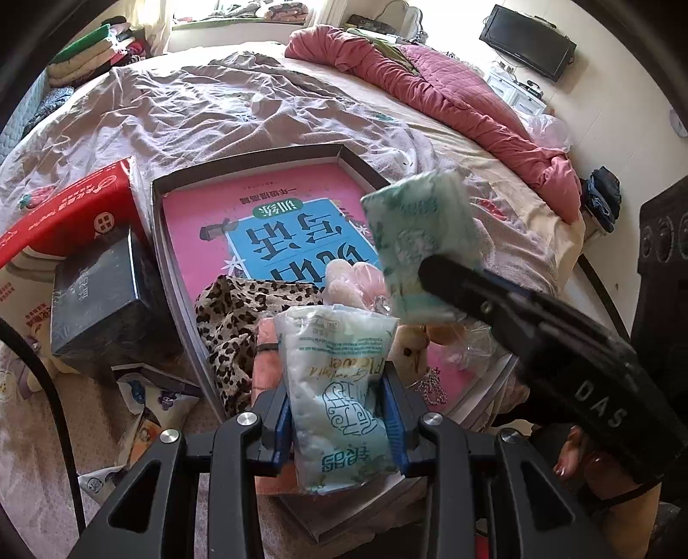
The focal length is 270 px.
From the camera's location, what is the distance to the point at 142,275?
4.90 inches

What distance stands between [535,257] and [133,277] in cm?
45.0

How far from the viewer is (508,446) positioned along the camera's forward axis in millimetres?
58

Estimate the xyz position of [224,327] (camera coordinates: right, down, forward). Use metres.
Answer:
(-0.068, 0.016, 0.143)

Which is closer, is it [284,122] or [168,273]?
[168,273]

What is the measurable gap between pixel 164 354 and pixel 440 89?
89.4 cm

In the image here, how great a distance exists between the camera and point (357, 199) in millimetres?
272

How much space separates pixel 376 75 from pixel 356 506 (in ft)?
3.323

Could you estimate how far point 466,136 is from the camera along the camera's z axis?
0.585 meters

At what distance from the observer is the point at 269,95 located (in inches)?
14.03

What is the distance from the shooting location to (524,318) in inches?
2.92

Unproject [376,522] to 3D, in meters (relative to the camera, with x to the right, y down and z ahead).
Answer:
(0.024, 0.155, 0.136)

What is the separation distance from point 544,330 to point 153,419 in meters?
0.185

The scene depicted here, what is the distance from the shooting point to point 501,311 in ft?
0.279

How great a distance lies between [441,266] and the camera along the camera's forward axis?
111 mm

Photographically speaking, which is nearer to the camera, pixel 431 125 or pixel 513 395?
pixel 513 395

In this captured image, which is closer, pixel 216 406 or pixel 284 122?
pixel 216 406

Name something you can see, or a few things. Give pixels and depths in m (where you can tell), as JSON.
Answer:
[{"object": "dark box", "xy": [102, 301]}, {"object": "pale blue tissue pack", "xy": [339, 387], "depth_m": 0.097}, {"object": "green pack", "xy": [422, 240], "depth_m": 0.115}, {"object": "leopard-print cloth", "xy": [241, 317], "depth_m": 0.146}, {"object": "shallow dark tray", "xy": [172, 275]}, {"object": "mauve bedspread", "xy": [214, 98], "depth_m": 0.361}]
